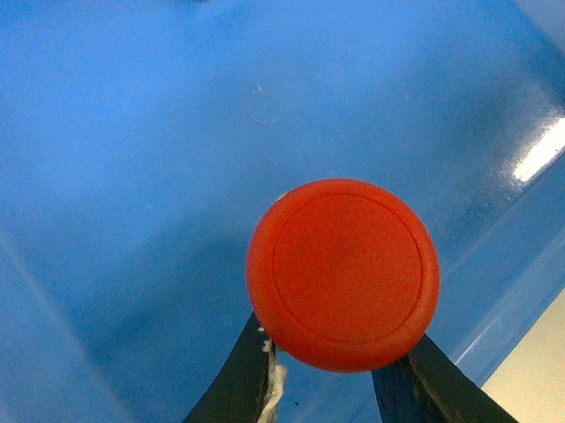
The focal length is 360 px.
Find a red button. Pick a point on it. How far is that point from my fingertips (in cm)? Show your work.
Where the fingertips would meet: pixel (322, 301), depth ≈ 10.0 cm
Red button: pixel (344, 268), depth ≈ 7.0 cm
Ahead = object depth - fingertip depth = 7.0 - 10.0 = -3.0 cm
Right of the fingertips ≈ 0.2 cm
Down from the fingertips ≈ -1.3 cm
Distance = √(ahead² + right² + down²) = √((-3.0)² + 0.2² + (-1.3)²) = 3.3 cm
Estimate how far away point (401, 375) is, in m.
0.072
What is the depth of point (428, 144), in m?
0.168
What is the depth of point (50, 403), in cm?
11.2
